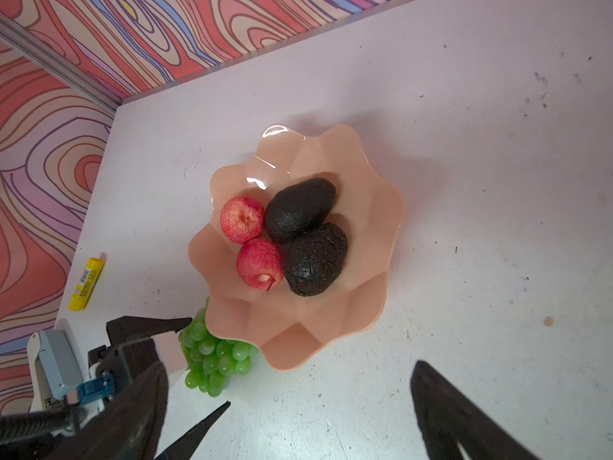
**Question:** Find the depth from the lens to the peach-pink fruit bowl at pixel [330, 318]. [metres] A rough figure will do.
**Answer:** Close to 0.27 metres.

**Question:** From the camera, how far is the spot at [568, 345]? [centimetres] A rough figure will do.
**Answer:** About 23 centimetres from the camera.

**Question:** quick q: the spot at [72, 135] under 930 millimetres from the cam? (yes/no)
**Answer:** yes

